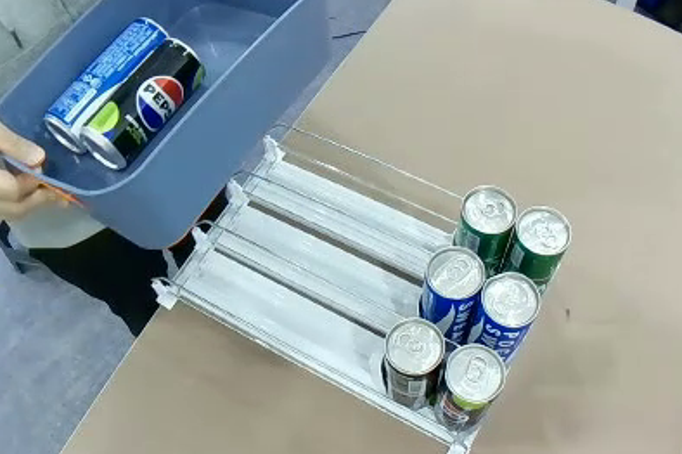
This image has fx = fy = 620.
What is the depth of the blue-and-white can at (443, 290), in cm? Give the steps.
Real size: about 4.7 cm
Edge pixels: (424, 285), (477, 300)
Apparent size = sqrt((477 - 424)^2 + (300 - 285)^2) = 55 px
Distance from the camera = focal length * real size / apparent size = 620 * 4.7 / 55 = 53.0 cm
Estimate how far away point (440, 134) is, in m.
0.758
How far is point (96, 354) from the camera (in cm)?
166.9
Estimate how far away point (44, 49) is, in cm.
52.5
